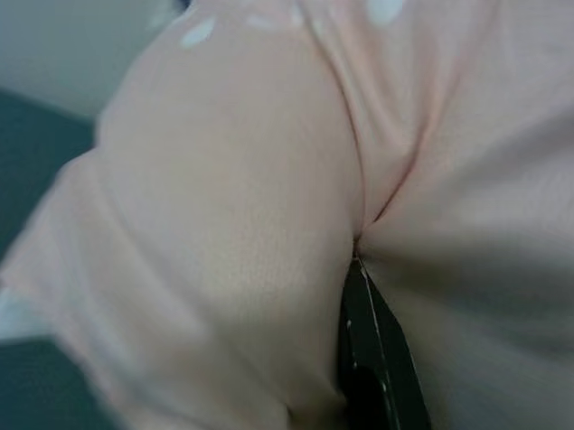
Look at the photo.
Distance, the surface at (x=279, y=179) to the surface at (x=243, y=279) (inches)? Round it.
1 inch
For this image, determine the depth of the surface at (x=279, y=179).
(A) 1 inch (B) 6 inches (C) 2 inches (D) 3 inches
D
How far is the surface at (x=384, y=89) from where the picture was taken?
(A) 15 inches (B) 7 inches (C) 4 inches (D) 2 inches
C
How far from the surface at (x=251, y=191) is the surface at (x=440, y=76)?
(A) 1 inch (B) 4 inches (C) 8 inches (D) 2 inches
D
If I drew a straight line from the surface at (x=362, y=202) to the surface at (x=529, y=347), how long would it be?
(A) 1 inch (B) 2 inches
B
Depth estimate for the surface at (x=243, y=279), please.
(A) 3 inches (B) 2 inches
A
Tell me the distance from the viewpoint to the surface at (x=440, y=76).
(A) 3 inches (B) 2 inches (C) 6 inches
A
